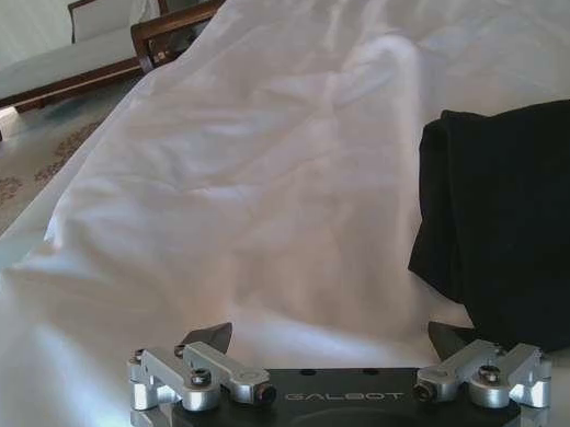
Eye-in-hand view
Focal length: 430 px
In three-dimensional space, how far apart are the spot at <47, 82> and the spot at <539, 242> in millimeters? 3407
Is the spot at <100, 36> located more distant from the camera compared to the spot at <432, 385>? Yes or no? yes
Of the two, the spot at <158, 226> and the spot at <14, 141>, which is closest to the camera? spot at <158, 226>
Now find how far the spot at <100, 36> is from the spot at <14, 141>. Answer in millimeters. 952
Work out how far the spot at <47, 82> is from the camera's viewpoint. Answer in millimeters. 3009
